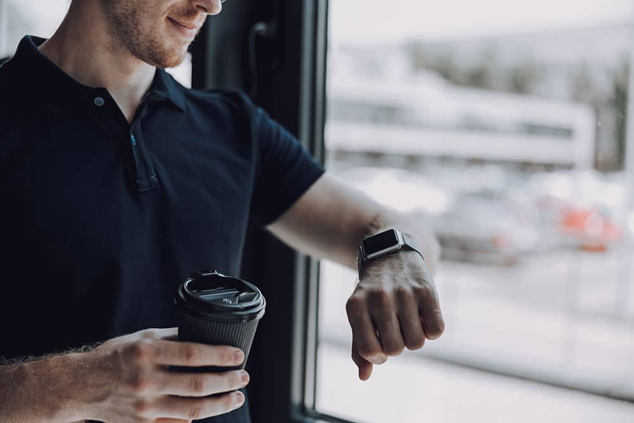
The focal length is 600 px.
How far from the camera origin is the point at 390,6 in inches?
61.9

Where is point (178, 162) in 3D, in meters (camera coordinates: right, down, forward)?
(-0.24, -0.08, 1.03)

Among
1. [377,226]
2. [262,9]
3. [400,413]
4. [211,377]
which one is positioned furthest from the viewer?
[400,413]

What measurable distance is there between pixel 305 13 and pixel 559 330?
177 centimetres

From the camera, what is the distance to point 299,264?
54.6 inches

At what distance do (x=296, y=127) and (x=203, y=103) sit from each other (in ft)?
0.89

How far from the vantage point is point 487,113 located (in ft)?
7.28

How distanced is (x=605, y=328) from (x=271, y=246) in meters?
1.34

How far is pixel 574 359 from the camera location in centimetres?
225

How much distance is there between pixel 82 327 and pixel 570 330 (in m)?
2.00

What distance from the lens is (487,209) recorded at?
2.33 meters

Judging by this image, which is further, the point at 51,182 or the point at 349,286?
the point at 349,286

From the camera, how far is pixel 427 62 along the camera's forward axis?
1998 millimetres

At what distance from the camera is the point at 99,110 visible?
0.97m

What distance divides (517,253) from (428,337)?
183 cm

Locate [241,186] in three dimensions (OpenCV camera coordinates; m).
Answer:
(-0.13, -0.04, 1.08)

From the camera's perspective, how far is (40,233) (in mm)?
884

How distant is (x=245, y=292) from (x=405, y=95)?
1.61m

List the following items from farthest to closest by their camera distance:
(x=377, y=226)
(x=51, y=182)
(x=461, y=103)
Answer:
(x=461, y=103) > (x=377, y=226) > (x=51, y=182)

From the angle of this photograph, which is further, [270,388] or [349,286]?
[349,286]

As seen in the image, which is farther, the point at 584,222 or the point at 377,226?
the point at 584,222

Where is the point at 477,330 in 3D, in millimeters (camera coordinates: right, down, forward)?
(749, 555, 2805)

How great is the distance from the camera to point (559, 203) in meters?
1.89
